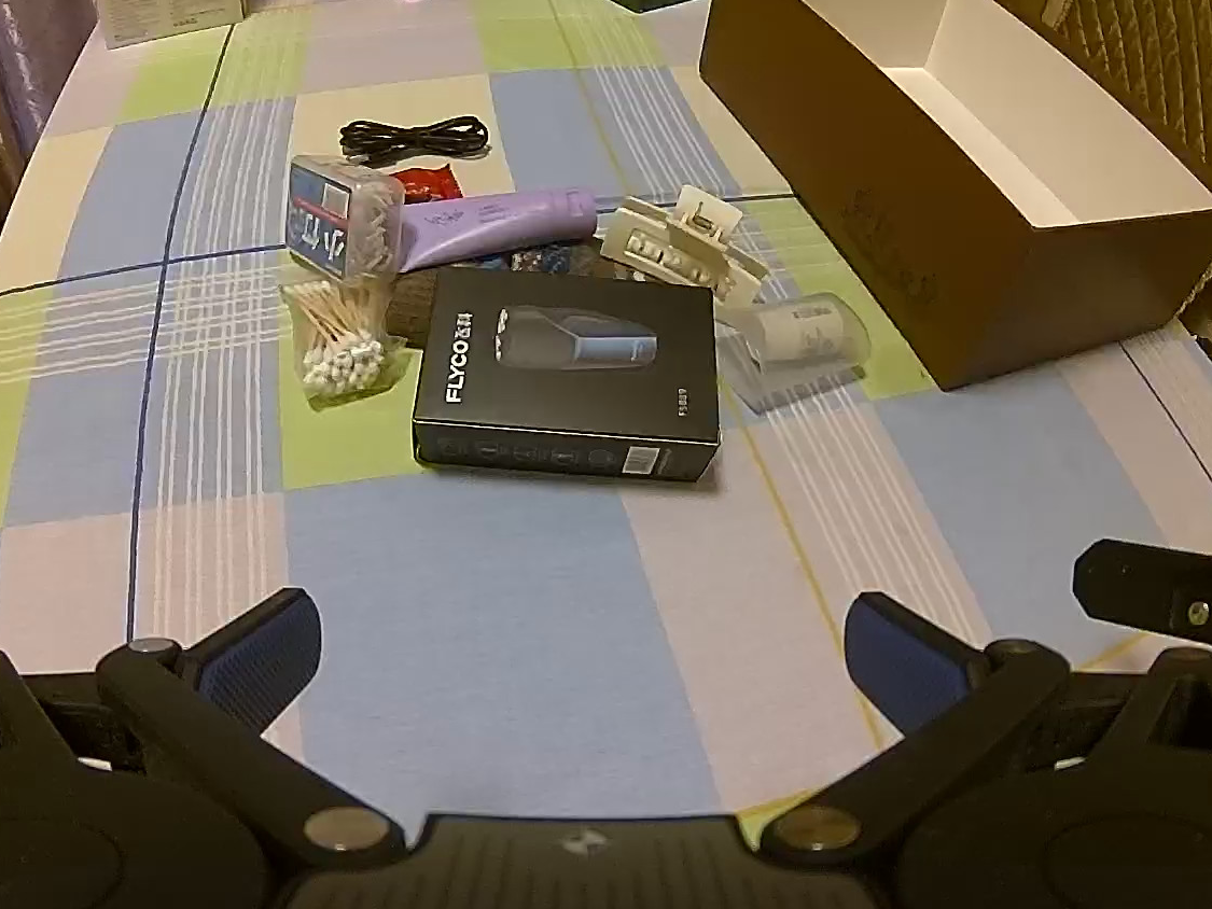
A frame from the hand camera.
Prompt: Which way, rightward or leftward in the camera's view, must the cream hair clip seen at (681, 243) be slid to knock into the purple tube seen at (498, 224)?
Response: leftward

Prompt: Sweeping a ruler's edge top-to-bottom across the picture, which object does it meet first, the quilted chair seen at (1198, 55) or the purple tube seen at (498, 224)?
Response: the quilted chair

Prompt: To bring the cream hair clip seen at (681, 243) into the middle of the view after focusing on the quilted chair seen at (1198, 55), should I tell the operator to pan right or left?
Response: left

